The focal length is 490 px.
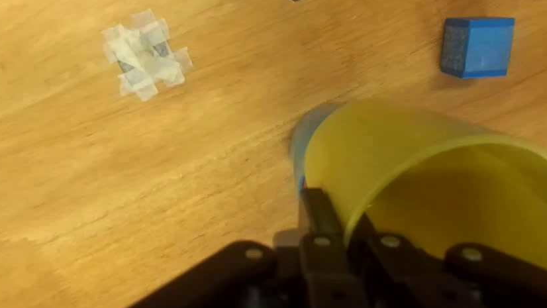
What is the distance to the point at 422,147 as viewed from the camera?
5.52 inches

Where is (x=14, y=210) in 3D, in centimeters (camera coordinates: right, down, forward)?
(-17.2, 3.8, 31.0)

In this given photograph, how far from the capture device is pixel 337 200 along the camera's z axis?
0.516ft

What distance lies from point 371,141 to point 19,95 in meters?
0.23

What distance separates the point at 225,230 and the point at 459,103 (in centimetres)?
18.2

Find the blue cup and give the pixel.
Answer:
[304, 132]

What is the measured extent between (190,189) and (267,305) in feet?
0.70

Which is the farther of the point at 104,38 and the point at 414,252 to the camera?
the point at 104,38

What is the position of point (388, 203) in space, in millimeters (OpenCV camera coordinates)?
(52, 22, 225)

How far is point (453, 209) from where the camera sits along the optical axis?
202 millimetres

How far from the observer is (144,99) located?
30.2cm

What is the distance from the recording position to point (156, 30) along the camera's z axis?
290 mm

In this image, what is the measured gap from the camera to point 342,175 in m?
0.16

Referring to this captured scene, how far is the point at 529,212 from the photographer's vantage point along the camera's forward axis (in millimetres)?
173

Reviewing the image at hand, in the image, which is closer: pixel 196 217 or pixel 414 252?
pixel 414 252

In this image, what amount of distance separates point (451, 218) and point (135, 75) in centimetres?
19.8

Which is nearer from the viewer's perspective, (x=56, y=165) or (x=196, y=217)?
(x=56, y=165)

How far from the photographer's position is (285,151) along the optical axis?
1.083 feet
